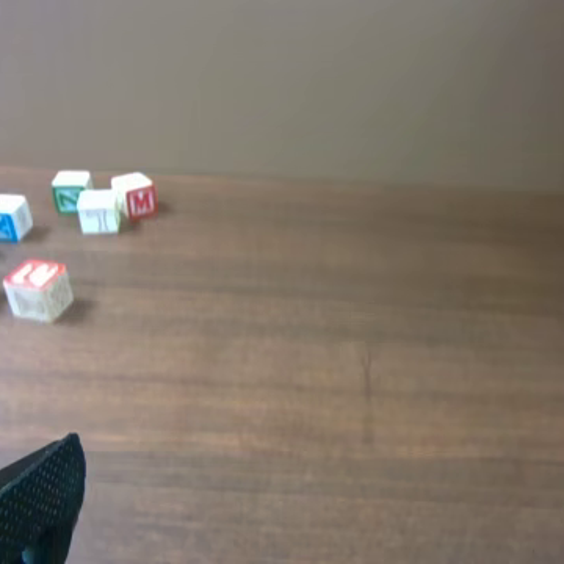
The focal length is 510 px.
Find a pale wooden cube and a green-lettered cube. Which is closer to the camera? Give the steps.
Pale wooden cube: pixel (36, 284), depth ≈ 34.3 cm
Green-lettered cube: pixel (74, 180), depth ≈ 48.4 cm
Depths: 34.3 < 48.4
Answer: pale wooden cube
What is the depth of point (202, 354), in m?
0.34
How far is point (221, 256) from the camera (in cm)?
44.8
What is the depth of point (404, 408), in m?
0.32
